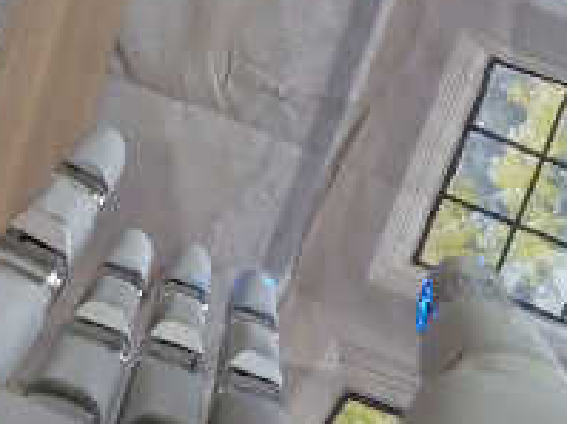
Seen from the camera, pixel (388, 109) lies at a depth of 55 centimetres.
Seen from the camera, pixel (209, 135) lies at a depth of 54 centimetres.
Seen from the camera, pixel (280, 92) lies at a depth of 54 centimetres.
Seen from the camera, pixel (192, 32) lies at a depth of 54 centimetres.
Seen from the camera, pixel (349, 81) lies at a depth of 55 centimetres.
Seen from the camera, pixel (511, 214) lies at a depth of 56 centimetres.
